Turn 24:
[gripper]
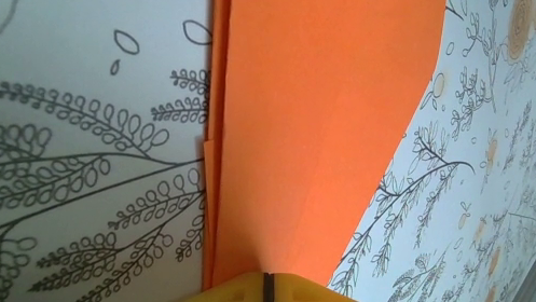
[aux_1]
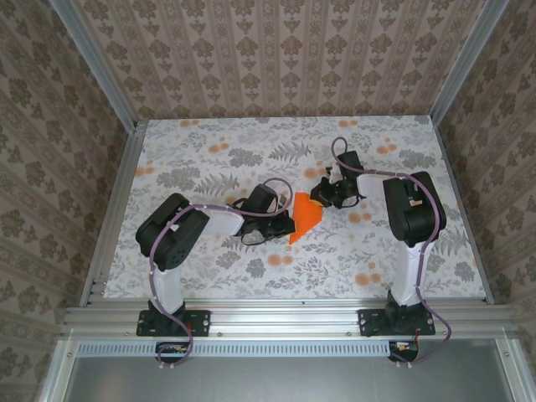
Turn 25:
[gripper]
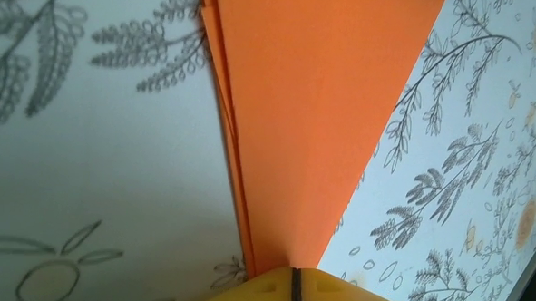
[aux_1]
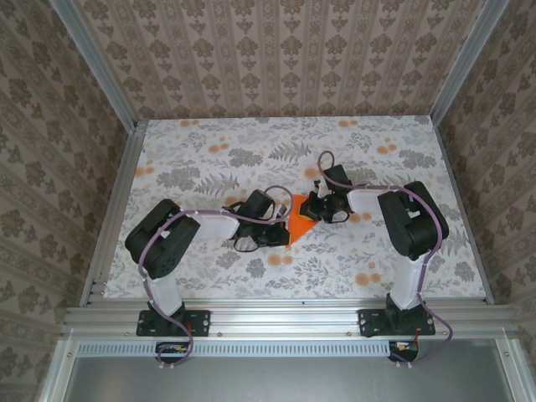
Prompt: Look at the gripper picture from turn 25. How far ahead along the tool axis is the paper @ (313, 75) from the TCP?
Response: 1.5 cm

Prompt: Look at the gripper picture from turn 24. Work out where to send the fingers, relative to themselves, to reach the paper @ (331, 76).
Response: 1.5 cm to the right / 4.3 cm up / 2.4 cm forward

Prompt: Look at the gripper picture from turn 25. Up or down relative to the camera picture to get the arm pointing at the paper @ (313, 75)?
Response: up

